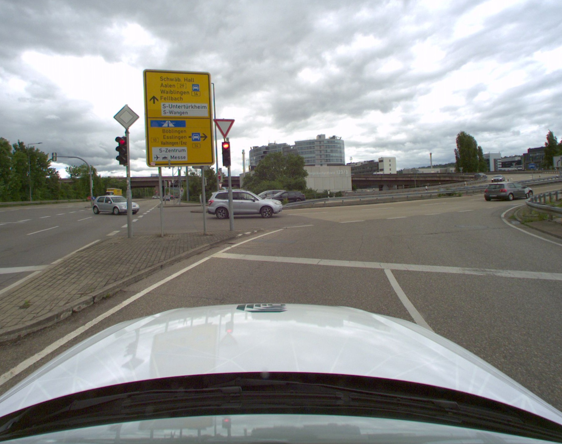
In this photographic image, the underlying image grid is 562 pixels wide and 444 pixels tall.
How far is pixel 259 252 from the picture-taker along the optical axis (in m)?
7.46

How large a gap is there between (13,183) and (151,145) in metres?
53.4

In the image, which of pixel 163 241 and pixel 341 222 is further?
pixel 341 222

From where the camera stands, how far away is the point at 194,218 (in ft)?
58.7

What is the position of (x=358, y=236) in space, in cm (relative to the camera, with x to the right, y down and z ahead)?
(244, 42, 1000)

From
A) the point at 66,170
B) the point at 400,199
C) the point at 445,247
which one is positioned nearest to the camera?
the point at 445,247

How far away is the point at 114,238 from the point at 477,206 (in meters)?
22.1

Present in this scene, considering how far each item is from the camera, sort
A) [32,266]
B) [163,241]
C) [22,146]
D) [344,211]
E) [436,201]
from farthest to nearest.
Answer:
[22,146] > [436,201] > [344,211] > [163,241] > [32,266]

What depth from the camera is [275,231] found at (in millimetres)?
11688

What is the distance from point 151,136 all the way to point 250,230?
15.4 ft

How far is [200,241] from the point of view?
8444mm

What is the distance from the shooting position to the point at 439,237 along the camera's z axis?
967 cm

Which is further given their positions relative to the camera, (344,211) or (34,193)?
(34,193)

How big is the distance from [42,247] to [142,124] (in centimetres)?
477

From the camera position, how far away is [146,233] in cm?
1169

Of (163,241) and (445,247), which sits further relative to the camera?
(163,241)

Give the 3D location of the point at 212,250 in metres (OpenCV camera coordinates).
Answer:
(-1.78, 0.70, 7.63)

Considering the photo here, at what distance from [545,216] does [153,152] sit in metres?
15.5

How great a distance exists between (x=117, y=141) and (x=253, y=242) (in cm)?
545

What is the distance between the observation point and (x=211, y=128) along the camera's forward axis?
10.1 metres

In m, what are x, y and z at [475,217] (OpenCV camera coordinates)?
(9.25, -0.28, 15.25)

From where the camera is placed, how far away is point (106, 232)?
39.4 ft

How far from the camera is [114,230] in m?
12.5
